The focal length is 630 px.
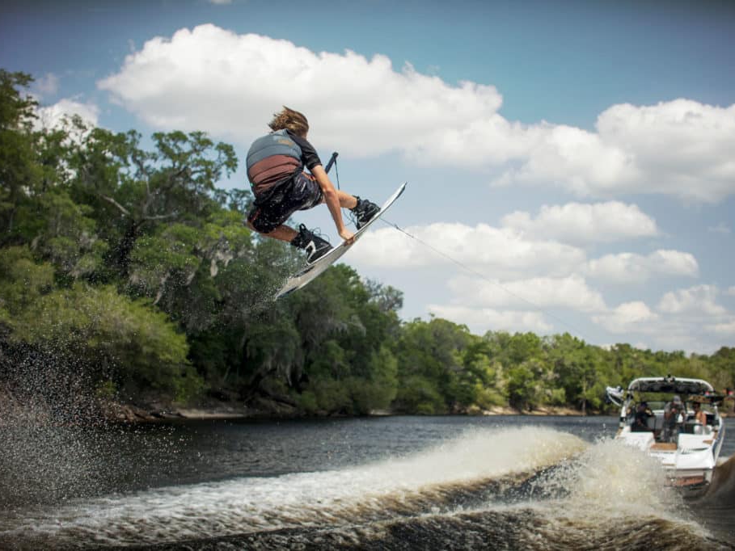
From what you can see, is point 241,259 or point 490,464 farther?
point 241,259

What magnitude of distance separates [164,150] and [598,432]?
32330mm

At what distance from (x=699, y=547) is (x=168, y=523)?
22.8ft

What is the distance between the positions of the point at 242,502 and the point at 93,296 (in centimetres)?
1952

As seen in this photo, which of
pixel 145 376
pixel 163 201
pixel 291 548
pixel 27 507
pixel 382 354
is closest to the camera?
pixel 291 548

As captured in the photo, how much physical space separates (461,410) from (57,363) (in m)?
55.0

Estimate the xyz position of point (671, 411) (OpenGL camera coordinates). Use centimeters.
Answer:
(865, -387, -1768)

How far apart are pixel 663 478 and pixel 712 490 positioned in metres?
1.21

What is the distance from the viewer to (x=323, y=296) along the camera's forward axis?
42626 millimetres

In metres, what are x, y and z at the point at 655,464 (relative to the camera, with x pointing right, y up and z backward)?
(6.74, -4.42, -14.58)

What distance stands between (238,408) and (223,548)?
1398 inches

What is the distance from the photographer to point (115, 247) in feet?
110

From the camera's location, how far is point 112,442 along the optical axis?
61.6 feet

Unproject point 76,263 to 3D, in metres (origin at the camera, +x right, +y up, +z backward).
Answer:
(-12.91, 0.52, -28.09)

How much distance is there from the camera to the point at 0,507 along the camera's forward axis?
882 cm

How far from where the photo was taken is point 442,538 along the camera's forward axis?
333 inches

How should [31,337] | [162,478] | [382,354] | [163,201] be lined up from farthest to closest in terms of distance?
1. [382,354]
2. [163,201]
3. [31,337]
4. [162,478]

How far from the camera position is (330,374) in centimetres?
5135

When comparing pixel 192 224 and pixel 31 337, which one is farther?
pixel 192 224

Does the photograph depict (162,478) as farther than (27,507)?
Yes

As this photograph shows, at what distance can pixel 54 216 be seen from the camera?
29.0 m

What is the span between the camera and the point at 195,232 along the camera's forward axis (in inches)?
1270

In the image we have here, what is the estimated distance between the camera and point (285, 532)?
8365 mm
